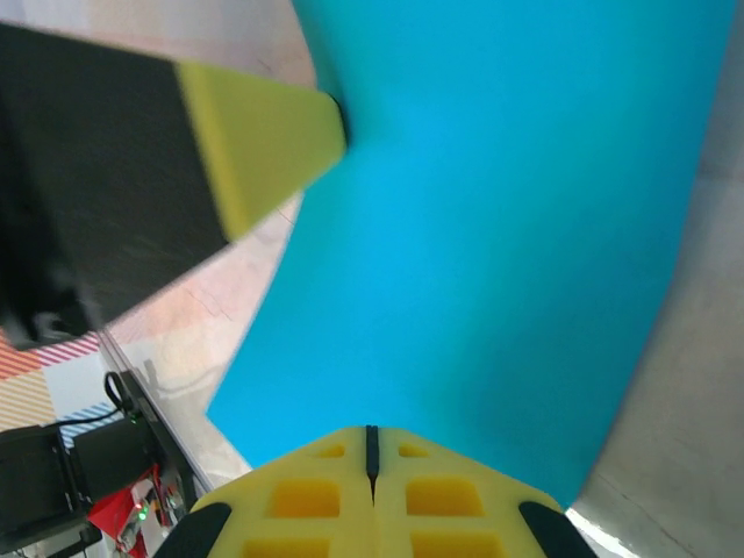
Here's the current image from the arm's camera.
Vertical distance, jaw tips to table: 25 millimetres.
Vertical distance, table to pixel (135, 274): 54 millimetres.
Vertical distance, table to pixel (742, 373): 0 millimetres.
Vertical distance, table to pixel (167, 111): 45 millimetres.
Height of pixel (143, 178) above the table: 50 millimetres.
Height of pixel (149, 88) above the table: 47 millimetres.
